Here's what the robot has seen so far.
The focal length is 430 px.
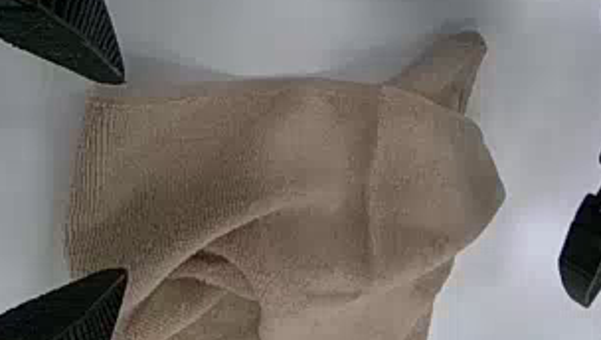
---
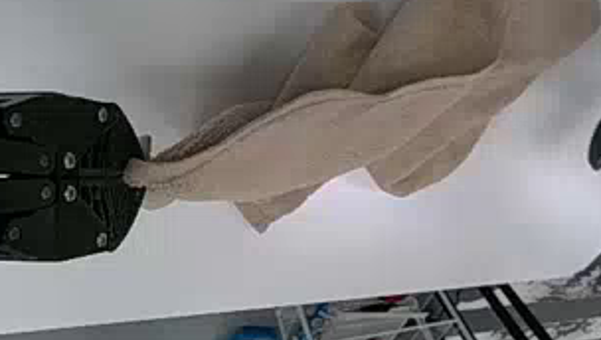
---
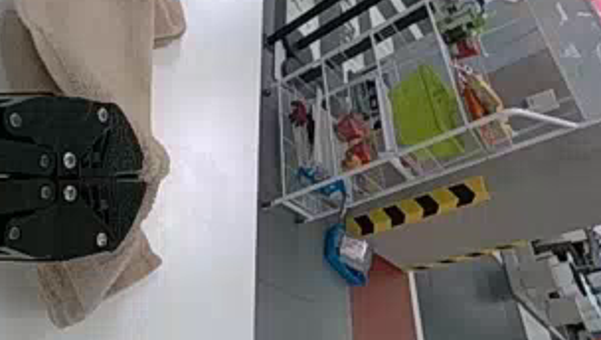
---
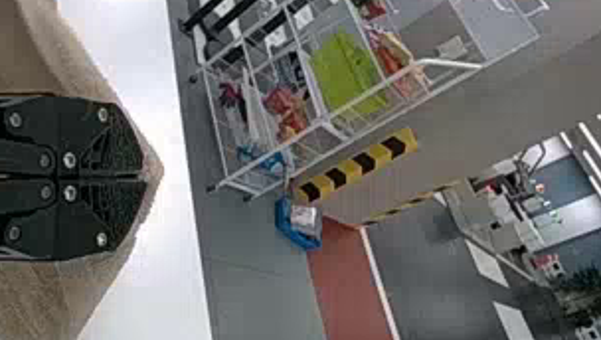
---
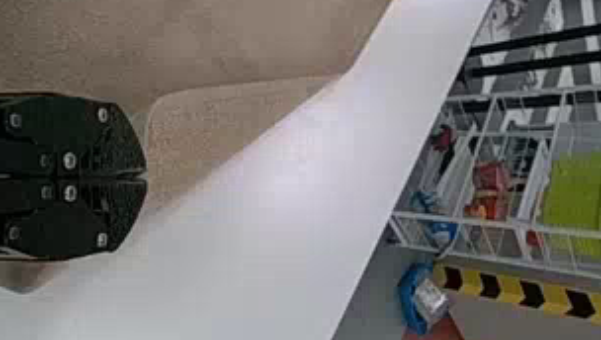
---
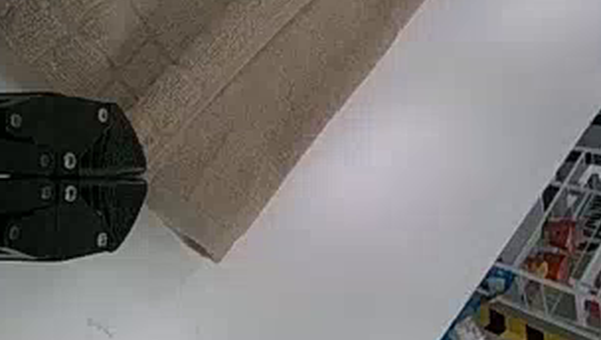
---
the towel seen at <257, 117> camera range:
25.5 cm.
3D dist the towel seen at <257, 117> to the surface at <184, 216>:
7.2 cm.
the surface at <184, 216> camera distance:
23.3 cm.
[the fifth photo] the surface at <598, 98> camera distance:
182.0 cm.
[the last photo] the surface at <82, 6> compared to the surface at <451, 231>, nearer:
The surface at <82, 6>.
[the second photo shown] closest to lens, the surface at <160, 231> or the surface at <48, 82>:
The surface at <48, 82>.
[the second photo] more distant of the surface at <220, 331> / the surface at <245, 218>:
The surface at <220, 331>.
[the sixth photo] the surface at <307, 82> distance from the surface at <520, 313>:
233.4 cm.
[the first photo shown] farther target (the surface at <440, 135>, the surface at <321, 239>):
The surface at <440, 135>.
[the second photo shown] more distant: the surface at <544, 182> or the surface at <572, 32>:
The surface at <544, 182>.
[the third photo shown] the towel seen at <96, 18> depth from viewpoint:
42.0 cm.
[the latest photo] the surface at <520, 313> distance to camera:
217.5 cm.
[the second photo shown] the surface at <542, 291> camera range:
301.0 cm.
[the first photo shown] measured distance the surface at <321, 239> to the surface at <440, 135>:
13.2 cm.
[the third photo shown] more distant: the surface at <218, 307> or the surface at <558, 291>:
The surface at <558, 291>.
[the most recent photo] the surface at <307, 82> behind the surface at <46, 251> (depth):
13.1 cm.
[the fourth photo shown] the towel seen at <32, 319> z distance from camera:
29.7 cm.
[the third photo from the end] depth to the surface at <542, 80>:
212.5 cm.
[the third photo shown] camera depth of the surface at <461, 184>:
222.0 cm.
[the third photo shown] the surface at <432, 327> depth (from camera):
312.1 cm.
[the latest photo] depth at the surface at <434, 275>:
45.4 cm.
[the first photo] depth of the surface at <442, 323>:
43.6 cm.
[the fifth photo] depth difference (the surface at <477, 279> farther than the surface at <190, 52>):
192.9 cm.
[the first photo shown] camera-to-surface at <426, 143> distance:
33.7 cm.
